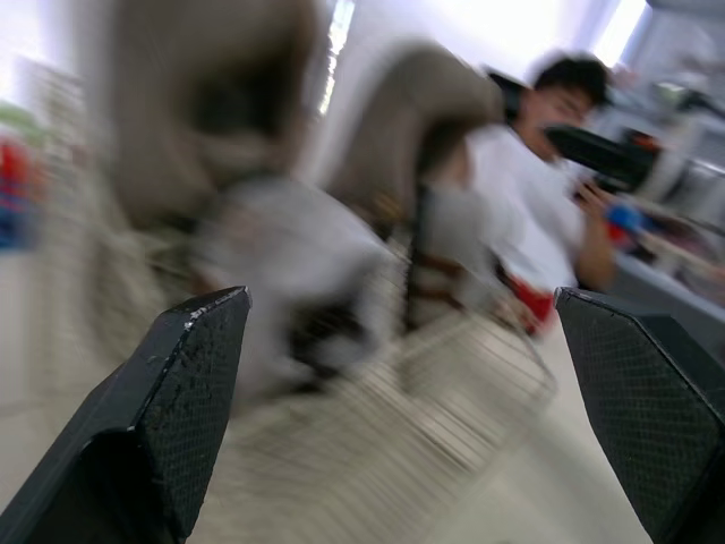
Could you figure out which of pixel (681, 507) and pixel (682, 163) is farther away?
Pixel (682, 163)
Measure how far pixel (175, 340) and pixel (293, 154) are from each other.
About 145 mm
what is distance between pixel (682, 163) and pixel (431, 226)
About 267 mm
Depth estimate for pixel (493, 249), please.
About 282 mm
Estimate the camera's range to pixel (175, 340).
About 69 mm
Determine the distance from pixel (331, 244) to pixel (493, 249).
About 142 mm
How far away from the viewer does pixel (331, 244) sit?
About 174 mm
